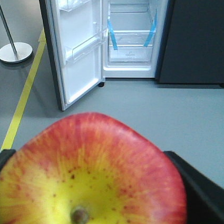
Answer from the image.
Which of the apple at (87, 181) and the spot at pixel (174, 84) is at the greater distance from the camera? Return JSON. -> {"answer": "spot at pixel (174, 84)"}
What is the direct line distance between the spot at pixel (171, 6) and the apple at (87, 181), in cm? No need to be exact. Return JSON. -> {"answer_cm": 148}
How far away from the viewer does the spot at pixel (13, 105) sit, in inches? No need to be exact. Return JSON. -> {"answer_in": 65}
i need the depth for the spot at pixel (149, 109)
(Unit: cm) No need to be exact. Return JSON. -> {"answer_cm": 163}
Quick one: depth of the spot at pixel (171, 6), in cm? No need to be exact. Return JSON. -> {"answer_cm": 141}
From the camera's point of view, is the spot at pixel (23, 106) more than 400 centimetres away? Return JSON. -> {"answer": false}
